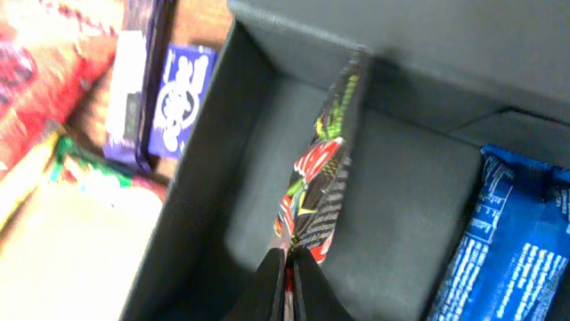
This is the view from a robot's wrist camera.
Which object, the point at (464, 267) or the point at (28, 178), has more distance to the camera? Answer in a sentence.
That would be the point at (28, 178).

How far does the camera sit from the point at (517, 71)? Answer in a sentence.
I'd estimate 4.2 inches.

How far off is the point at (466, 258) from whoever took this picture? Answer in a sentence.
It's about 6.1 inches away.

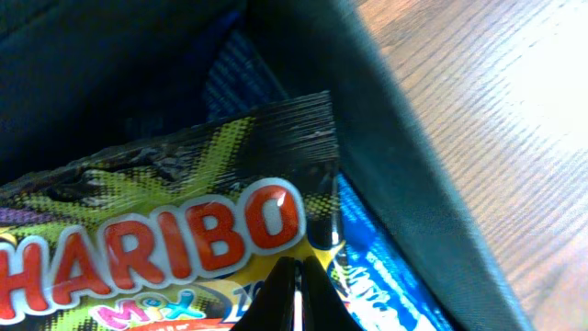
Which object, the point at (548, 155) or the point at (269, 131), has more distance to the camera? Answer in a sentence.
That would be the point at (548, 155).

How far does the camera sit from the point at (559, 55)? Answer in a sentence.
I'd estimate 6.4 inches.

How far off is the point at (518, 142) from whoever took this picture? Answer in a sentence.
It's about 6.5 inches away.

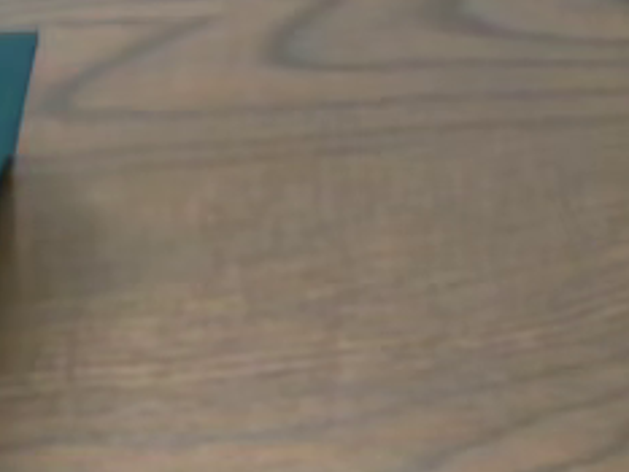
How far does the camera sit from the point at (406, 141)? Answer in a sentence.
I'd estimate 18.0 inches.

How far off is the point at (179, 432) from whoever took this picture? Answer in a sentence.
It's about 17.2 inches away.

